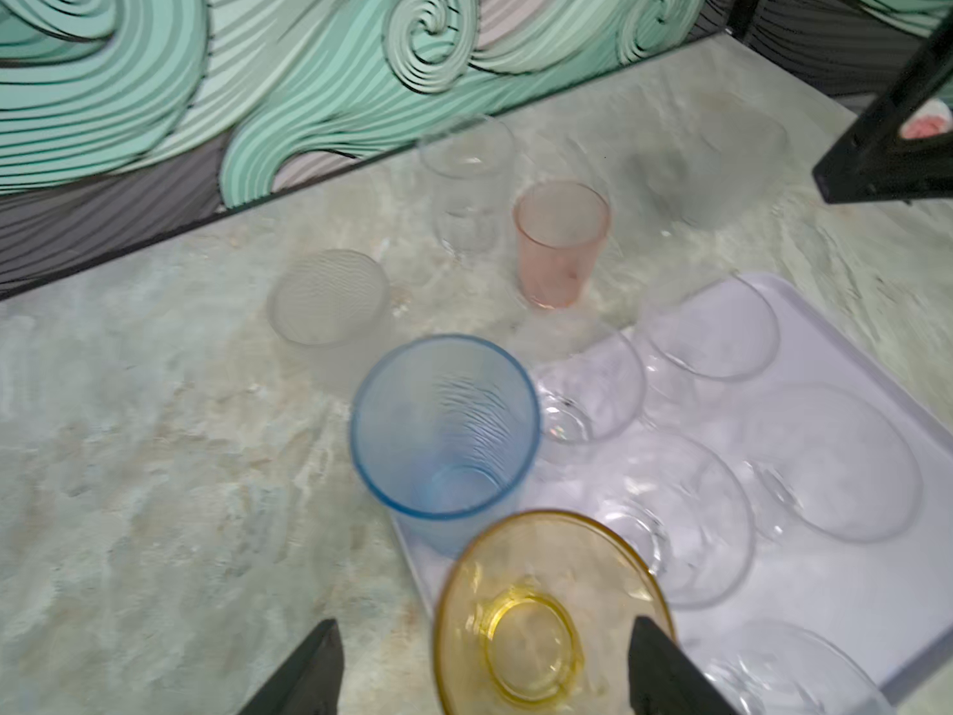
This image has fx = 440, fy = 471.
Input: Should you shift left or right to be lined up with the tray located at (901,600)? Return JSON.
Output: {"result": "right"}
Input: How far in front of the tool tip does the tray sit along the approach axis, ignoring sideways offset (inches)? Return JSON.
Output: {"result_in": 4.9}
